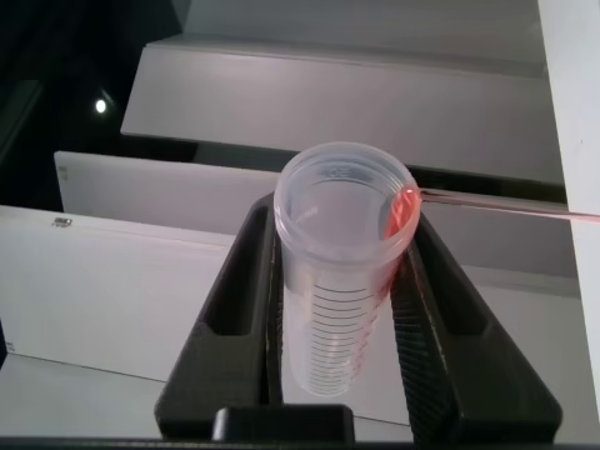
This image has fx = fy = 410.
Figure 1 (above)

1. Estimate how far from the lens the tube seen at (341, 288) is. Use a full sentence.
The camera sees the tube seen at (341, 288) at a depth of 9.9 cm.
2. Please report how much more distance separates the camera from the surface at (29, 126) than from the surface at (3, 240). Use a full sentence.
The difference in camera distance, the surface at (29, 126) minus the surface at (3, 240), is 142.8 cm.
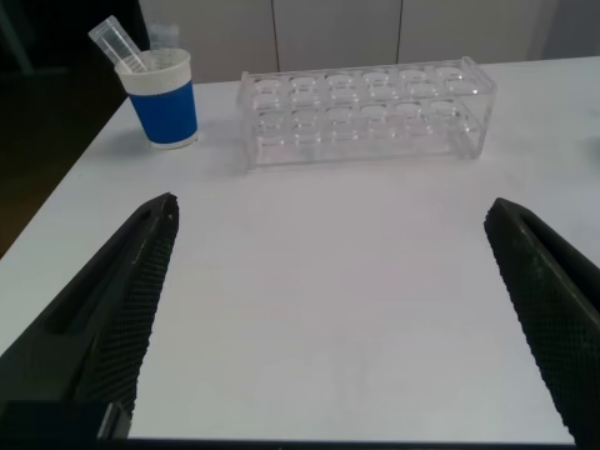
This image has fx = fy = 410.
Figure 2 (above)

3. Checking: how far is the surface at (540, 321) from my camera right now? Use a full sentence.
The estimated depth of the surface at (540, 321) from the camera is 9.2 cm.
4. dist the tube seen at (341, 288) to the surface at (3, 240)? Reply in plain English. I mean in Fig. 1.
Straight-line distance, the tube seen at (341, 288) to the surface at (3, 240): 117.0 cm.
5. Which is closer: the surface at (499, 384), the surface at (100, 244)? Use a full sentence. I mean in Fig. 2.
Of the surface at (499, 384) and the surface at (100, 244), the lower depth value goes to the surface at (499, 384).
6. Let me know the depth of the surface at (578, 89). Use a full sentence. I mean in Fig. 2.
In camera coordinates, the surface at (578, 89) has a depth of 50.7 cm.
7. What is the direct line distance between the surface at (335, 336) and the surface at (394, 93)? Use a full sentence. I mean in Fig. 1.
From the surface at (335, 336) to the surface at (394, 93) it is 157.3 cm.
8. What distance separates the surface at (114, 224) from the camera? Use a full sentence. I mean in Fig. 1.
The distance between the camera and the surface at (114, 224) comes out to 96.7 cm.
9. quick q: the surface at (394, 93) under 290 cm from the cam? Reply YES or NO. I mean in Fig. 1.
YES
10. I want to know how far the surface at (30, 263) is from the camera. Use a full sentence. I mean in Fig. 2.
The depth at the surface at (30, 263) is 33.0 cm.
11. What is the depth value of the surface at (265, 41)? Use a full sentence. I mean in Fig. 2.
The picture puts the surface at (265, 41) at a depth of 129.6 cm.
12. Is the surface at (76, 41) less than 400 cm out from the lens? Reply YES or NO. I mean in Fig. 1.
YES
